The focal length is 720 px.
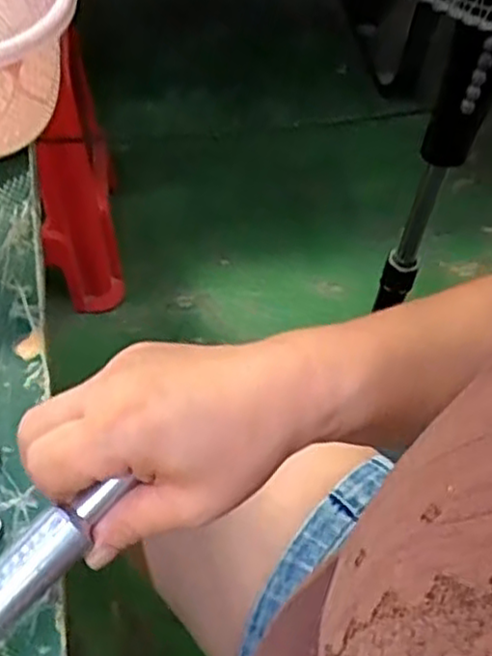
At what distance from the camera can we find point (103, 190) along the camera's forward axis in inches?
48.49

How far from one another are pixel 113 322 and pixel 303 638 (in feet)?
3.515

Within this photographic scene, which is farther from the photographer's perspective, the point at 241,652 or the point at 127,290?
the point at 127,290

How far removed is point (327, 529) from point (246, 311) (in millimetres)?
940

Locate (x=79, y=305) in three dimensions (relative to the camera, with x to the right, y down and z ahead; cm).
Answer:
(-30.4, -3.8, 131.5)

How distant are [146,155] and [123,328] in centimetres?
43.6

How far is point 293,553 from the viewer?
0.458 meters

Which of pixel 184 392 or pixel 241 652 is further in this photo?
pixel 241 652

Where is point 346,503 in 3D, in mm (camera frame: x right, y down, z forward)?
(68, 119, 475)

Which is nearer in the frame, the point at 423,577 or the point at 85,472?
the point at 423,577

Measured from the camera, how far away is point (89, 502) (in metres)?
0.276

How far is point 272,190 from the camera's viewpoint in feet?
5.216

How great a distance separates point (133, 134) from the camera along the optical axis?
1566 millimetres

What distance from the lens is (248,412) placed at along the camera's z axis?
0.871 feet

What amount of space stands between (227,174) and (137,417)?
1.381 m

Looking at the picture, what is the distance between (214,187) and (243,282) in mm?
258

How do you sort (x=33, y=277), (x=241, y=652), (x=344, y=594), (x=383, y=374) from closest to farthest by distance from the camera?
(x=344, y=594)
(x=383, y=374)
(x=33, y=277)
(x=241, y=652)

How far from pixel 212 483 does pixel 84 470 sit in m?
0.047

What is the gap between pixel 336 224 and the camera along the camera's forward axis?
1.625m

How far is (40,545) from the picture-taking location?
267 mm

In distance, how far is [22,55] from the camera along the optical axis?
1.345 ft

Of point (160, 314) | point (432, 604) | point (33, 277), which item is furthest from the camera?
point (160, 314)

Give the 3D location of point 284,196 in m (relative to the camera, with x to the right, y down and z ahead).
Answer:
(0.081, -0.278, 1.590)
